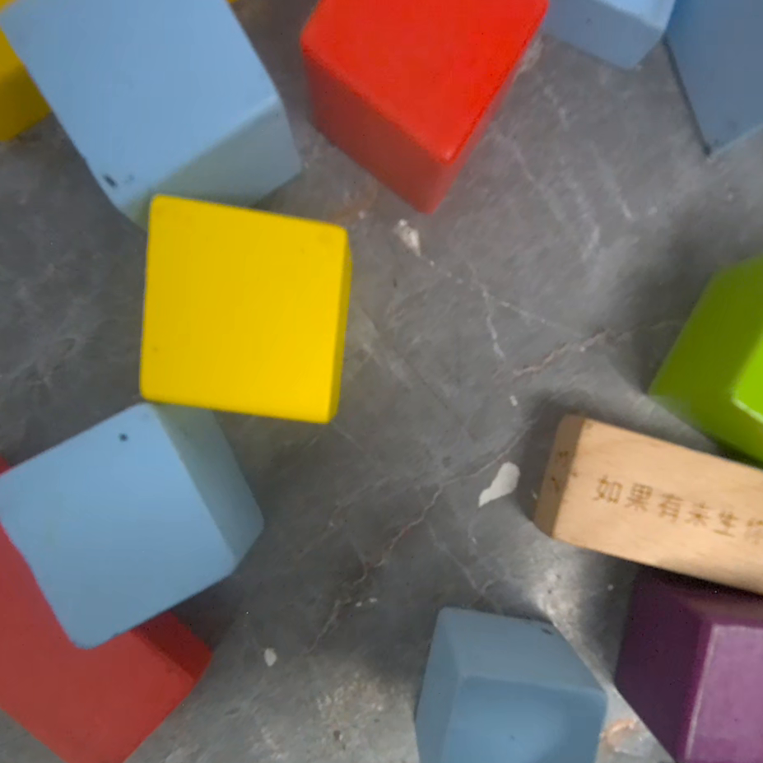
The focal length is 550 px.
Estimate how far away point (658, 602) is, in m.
0.121
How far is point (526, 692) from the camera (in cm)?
10.1
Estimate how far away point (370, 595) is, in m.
0.127
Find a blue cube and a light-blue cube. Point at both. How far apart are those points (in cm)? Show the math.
Blue cube: pixel (128, 39), depth: about 8.1 cm
Light-blue cube: pixel (513, 697), depth: about 10.1 cm
Offset in the image plane: about 11.5 cm
Depth offset = 10.1 - 8.1 = 2.0 cm
Total distance = sqrt(offset in the image plane^2 + depth offset^2) = sqrt(11.5^2 + 2.0^2) = 11.7 cm
